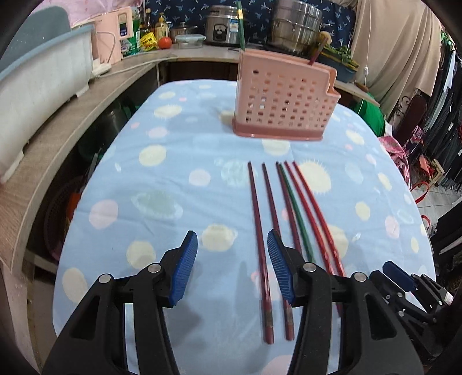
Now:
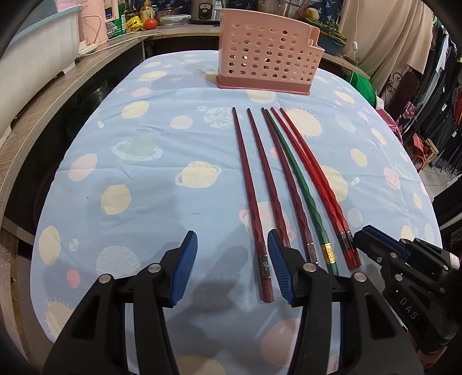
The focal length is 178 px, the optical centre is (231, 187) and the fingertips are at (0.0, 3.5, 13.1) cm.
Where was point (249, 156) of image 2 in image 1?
[262, 218]
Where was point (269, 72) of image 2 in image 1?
[285, 120]
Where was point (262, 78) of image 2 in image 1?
[278, 126]
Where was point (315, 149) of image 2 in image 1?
[323, 207]
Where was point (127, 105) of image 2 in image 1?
[144, 148]
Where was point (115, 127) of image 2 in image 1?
[133, 173]
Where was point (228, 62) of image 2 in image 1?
[246, 110]
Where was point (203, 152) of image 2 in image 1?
[220, 213]
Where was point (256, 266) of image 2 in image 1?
[262, 318]
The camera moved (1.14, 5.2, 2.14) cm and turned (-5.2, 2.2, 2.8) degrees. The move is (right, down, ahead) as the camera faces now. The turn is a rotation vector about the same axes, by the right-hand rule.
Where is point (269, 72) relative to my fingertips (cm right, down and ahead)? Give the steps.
In image 1: (285, 120)
Lens distortion: too large to triangulate
Estimated depth: about 25.1 cm
Right of the camera: about 6.4 cm
Down from the camera: about -19.4 cm
From the fingertips = (right, down, depth) - fingertips = (6.4, -19.4, 25.1) - (0.0, 3.5, 13.1) = (6.4, -22.9, 12.0) cm
Would the fingertips close on that exact spot? no
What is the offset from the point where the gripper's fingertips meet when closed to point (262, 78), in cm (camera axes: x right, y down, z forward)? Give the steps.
In image 1: (278, 126)
Lens distortion: too large to triangulate
Estimated depth: about 26.1 cm
Right of the camera: about 5.2 cm
Down from the camera: about -18.6 cm
From the fingertips = (right, down, depth) - fingertips = (5.2, -18.6, 26.1) - (0.0, 3.5, 13.1) = (5.2, -22.1, 13.0) cm
Would the fingertips close on that exact spot? no
